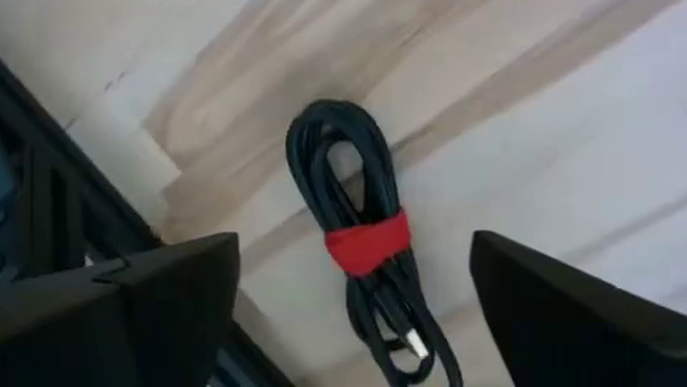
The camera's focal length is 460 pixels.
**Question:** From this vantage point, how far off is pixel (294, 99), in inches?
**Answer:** approximately 7.4in

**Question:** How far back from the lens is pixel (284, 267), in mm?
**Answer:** approximately 217mm

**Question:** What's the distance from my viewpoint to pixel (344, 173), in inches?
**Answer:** approximately 7.8in

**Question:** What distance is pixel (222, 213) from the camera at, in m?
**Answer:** approximately 0.209m

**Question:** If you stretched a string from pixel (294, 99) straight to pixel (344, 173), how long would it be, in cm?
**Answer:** approximately 3.8cm

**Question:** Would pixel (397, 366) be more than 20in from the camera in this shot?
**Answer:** no

